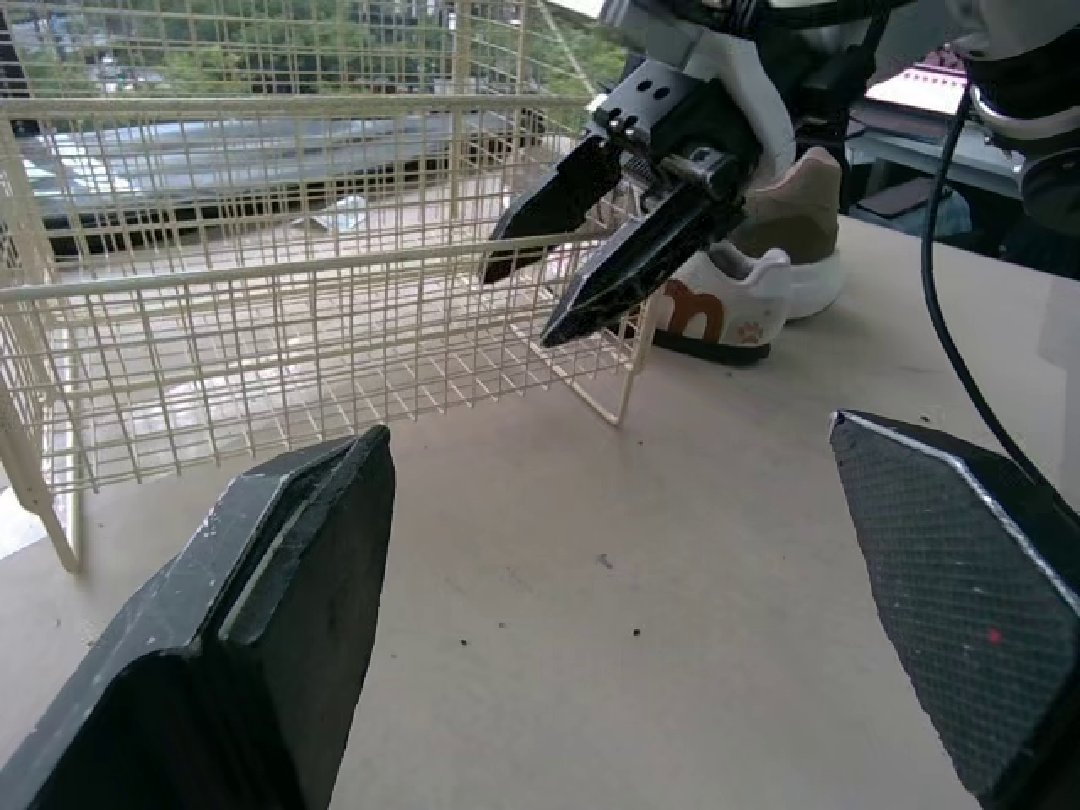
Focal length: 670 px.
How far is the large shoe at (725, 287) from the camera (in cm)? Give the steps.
Actual size ≈ 7.2 cm
Endpoints: (714, 359), (732, 246)
Size in pixels = √((732 − 714)² + (359 − 246)²) = 114 px
Distance = focal length × actual size ÷ size in pixels = 670 × 7.2 ÷ 114 = 42.3 cm
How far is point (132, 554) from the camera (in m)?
0.245
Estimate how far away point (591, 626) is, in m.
0.232
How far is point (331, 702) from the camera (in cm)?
7.0
